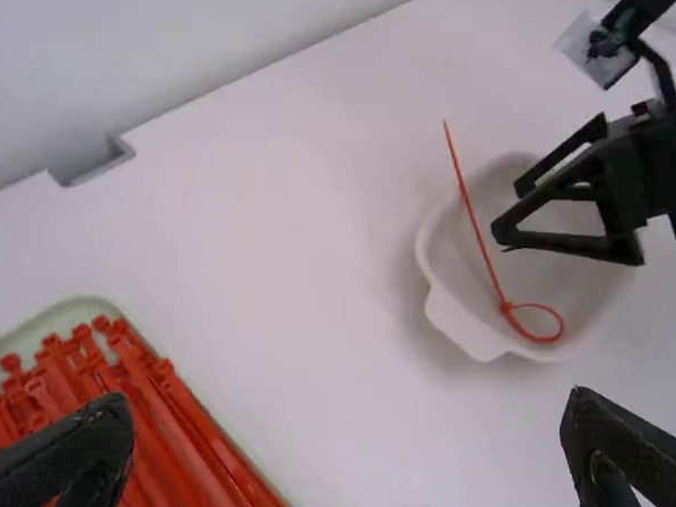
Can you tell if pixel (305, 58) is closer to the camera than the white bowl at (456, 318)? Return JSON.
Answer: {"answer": false}
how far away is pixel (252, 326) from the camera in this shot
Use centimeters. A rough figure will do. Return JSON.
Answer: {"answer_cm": 31}
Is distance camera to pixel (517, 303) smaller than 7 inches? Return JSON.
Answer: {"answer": false}
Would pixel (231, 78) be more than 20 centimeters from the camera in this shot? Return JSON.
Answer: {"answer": true}
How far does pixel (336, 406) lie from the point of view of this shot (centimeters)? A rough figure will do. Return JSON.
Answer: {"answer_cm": 29}
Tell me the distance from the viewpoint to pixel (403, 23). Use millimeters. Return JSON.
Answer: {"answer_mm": 586}
